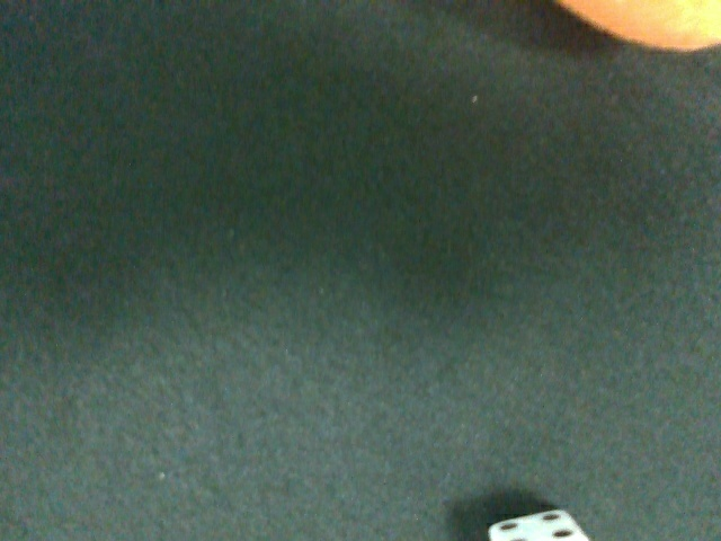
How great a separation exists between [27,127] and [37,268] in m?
0.03

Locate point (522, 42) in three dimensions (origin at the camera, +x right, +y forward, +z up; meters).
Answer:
(0.031, 0.134, 0.045)

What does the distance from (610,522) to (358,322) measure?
0.202 ft

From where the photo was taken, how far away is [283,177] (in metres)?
0.14

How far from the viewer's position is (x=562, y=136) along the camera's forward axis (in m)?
0.13

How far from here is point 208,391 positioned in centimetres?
13.5

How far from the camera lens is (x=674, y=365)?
5.23 inches

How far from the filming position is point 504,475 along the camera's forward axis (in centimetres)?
13.4

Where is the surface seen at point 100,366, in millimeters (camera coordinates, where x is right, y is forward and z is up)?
(-51, 136, -19)

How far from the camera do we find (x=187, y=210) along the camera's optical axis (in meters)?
0.14

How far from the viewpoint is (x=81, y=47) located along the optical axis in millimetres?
136

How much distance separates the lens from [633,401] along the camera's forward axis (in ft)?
0.44

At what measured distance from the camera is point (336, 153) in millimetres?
135

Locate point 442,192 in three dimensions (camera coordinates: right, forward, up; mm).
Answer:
(16, 134, 16)

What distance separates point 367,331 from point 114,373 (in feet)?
0.17

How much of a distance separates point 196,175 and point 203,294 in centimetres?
2.4

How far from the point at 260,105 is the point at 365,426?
0.218 feet

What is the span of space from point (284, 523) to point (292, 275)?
0.159ft
